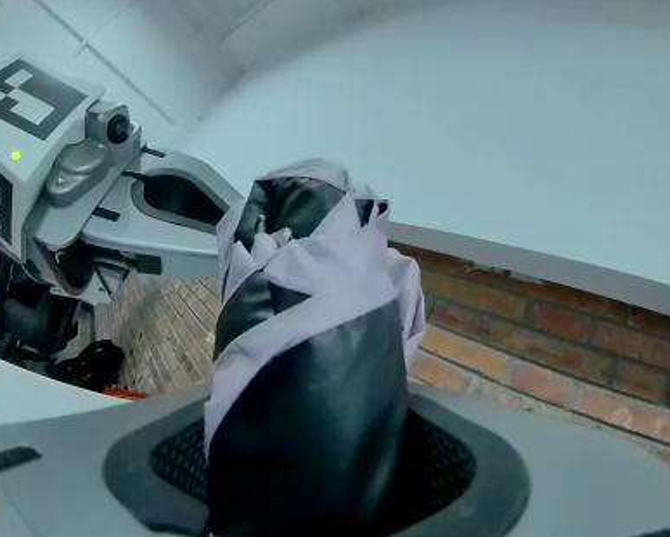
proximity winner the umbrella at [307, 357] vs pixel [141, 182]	The umbrella at [307, 357]
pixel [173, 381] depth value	835 millimeters
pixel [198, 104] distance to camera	2192 millimeters
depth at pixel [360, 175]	619 millimeters
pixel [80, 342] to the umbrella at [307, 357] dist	2340 millimeters
